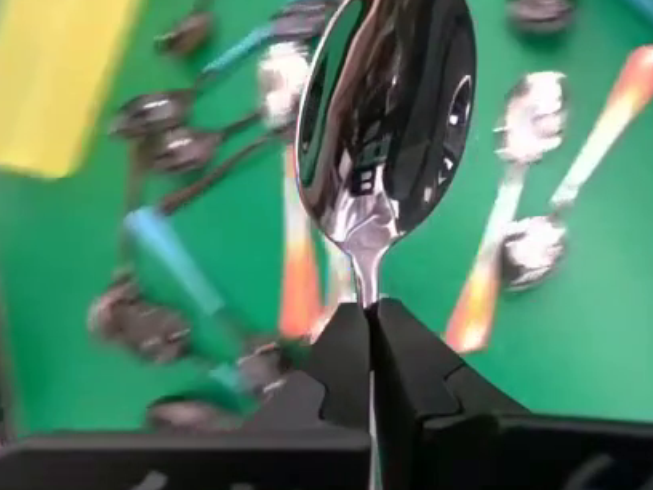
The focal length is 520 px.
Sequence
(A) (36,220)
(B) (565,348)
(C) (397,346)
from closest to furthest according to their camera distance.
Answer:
(C) (397,346)
(B) (565,348)
(A) (36,220)

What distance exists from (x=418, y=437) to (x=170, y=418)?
30.2 cm

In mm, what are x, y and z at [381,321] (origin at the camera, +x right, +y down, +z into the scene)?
(10, 14, 95)

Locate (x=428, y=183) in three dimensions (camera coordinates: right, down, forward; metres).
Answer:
(0.021, -0.013, 0.111)

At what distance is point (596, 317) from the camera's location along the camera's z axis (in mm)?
298

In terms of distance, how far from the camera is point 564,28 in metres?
0.320

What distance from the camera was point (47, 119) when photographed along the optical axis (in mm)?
376

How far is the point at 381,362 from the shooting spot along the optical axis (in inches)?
3.37

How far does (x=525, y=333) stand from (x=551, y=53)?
0.176 m

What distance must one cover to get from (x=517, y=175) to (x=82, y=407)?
350 millimetres

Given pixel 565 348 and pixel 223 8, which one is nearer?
pixel 565 348

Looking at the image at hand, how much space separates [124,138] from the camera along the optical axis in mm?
410

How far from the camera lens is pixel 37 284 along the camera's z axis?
0.419 meters

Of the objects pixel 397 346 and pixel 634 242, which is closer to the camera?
pixel 397 346

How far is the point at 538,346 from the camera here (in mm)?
303

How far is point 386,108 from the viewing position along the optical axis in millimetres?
106

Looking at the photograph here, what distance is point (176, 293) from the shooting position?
37.8 centimetres

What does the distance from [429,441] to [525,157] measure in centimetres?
29.0

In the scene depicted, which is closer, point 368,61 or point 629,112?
point 368,61

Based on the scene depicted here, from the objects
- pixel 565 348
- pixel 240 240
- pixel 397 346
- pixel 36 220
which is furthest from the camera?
pixel 36 220

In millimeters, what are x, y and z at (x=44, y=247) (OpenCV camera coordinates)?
(-238, 2, 424)

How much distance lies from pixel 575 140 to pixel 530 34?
0.077 metres

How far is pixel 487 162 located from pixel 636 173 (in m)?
0.083
